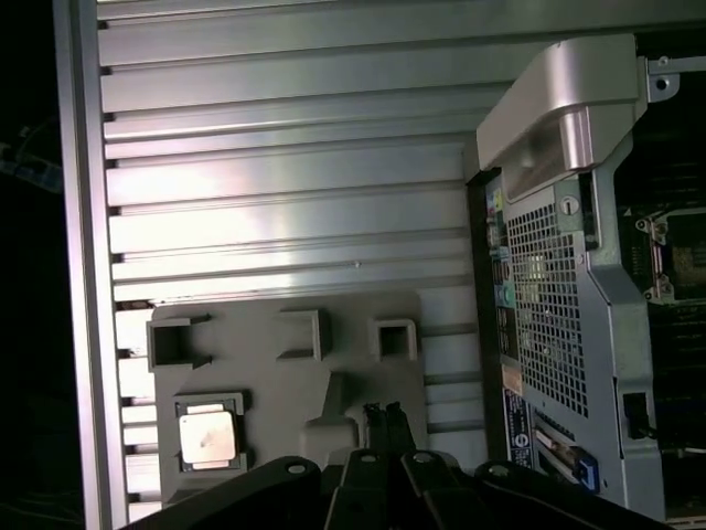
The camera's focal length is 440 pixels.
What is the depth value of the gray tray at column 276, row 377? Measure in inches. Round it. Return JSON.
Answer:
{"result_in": 14}
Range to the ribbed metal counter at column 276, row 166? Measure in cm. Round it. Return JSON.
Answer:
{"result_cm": 36}
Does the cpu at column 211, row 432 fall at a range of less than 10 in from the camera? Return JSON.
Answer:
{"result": false}
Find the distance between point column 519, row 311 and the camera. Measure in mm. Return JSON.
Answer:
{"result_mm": 295}
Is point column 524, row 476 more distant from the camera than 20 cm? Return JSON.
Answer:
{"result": false}
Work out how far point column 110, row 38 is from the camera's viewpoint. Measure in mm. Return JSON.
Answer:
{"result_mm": 367}
